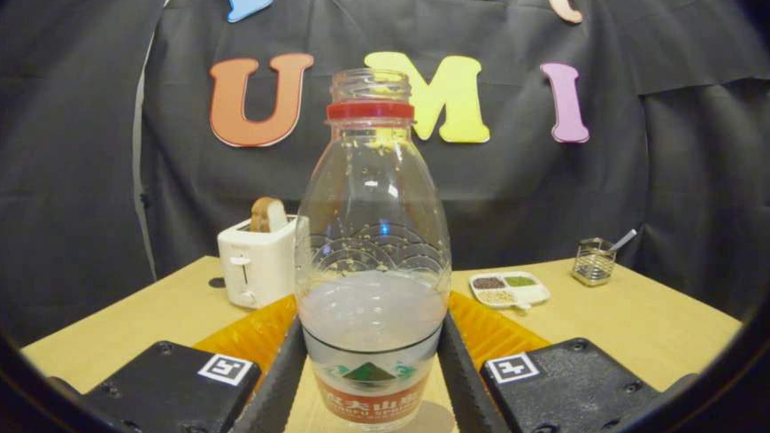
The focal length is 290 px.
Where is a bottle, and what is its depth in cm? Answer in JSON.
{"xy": [372, 232], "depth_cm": 9.2}
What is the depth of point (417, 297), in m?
0.093
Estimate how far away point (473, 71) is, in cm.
71.4
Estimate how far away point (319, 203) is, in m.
0.098
